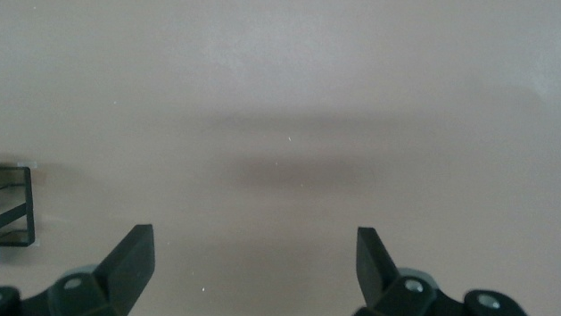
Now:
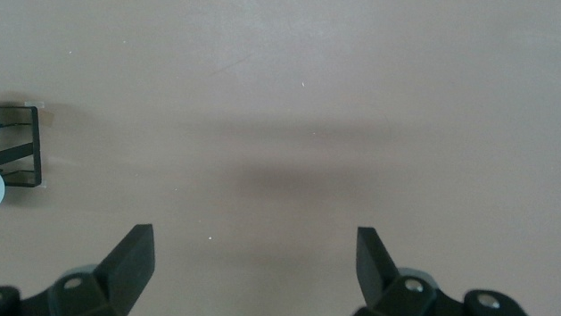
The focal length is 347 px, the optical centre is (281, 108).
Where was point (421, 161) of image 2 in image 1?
[405, 207]
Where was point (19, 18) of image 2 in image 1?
[11, 82]
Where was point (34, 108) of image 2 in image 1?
[27, 168]
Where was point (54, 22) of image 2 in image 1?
[46, 85]
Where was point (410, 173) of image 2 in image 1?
[396, 219]
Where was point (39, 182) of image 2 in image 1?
[32, 241]
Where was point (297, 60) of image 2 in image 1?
[283, 115]
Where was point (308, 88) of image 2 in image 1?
[294, 142]
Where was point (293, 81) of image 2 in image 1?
[280, 136]
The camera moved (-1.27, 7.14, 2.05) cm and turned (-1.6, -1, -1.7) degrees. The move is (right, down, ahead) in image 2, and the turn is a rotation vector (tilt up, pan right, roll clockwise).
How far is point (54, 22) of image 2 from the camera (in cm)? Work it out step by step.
Match in image 1: (46, 85)
Lens distortion: small
With the camera's turn undone = (46, 85) rotated by (1.6, 1, 1.7) degrees = (55, 69)
Shift in y = 69 − 22 = 47 px
Pixels from centre = 69 − 108 = -39 px
Depth = (focal length × move down − pixels from centre × move ahead) ÷ shift = (347 × 7.14 − (-39) × 2.05) ÷ 47 = (2477.58 − (-79.95)) ÷ 47 = 2557.53 ÷ 47 = 54.4 cm
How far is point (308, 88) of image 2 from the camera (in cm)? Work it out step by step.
Match in image 1: (294, 142)
Lens distortion: small
With the camera's turn undone = (294, 142) rotated by (1.6, 1, 1.7) degrees = (299, 133)
Shift in y = 133 − 88 = 45 px
Pixels from centre = 133 − 108 = 25 px
Depth = (focal length × move down − pixels from centre × move ahead) ÷ shift = (347 × 7.14 − 25 × 2.05) ÷ 45 = (2477.58 − 51.25) ÷ 45 = 2426.33 ÷ 45 = 53.9 cm
